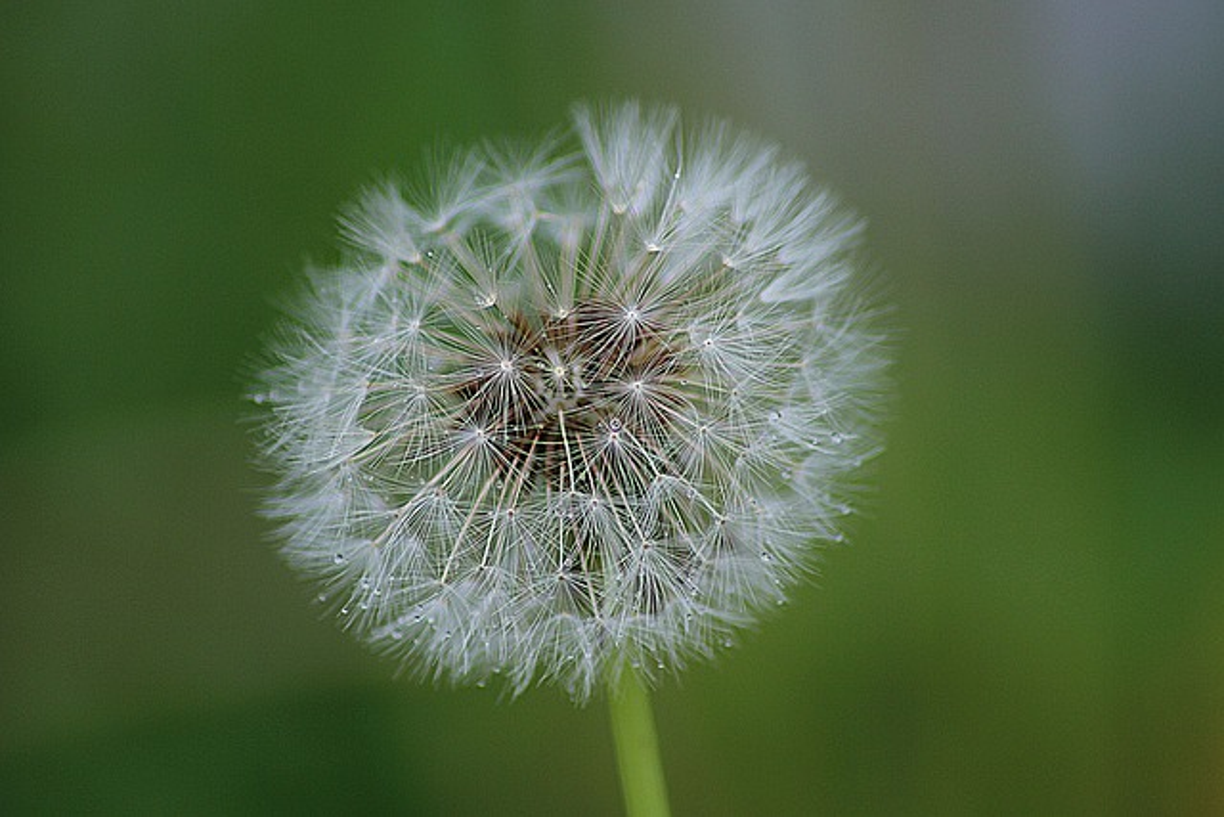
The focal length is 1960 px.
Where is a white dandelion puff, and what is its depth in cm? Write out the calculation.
Location: (572, 402)
Edge pixels: (291, 563), (859, 230)
Size in pixels = √((859 - 291)² + (563 - 230)²) = 658 px
Actual size ≈ 4.6 cm
Distance from the camera = focal length × actual size / size in pixels = 1960 × 4.6 / 658 = 13.7 cm
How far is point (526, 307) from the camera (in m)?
0.14
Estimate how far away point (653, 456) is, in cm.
13.2
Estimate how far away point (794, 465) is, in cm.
13.9
